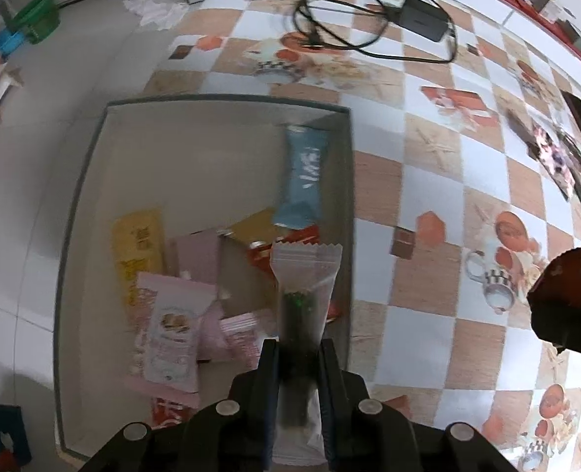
* **farther from camera (the table located at <452, 213> vs the grey open box located at <82, 194>):** table
* **measured depth of the surface at <309, 172> (centimetres):** 23.7
* **the dark snack located at <304, 292> distance from viewpoint (centimetres):** 11.4
* **depth of the surface at <218, 365> (centimetres):** 19.8
* **Euclidean the grey open box located at <82, 194>–the table located at <452, 213> (centimetres):** 32.7
* **which farther the surface at <234, 405> vs the surface at <115, 130>:** surface at <115, 130>
* **camera range to the surface at <105, 344> (centimetres):** 19.8
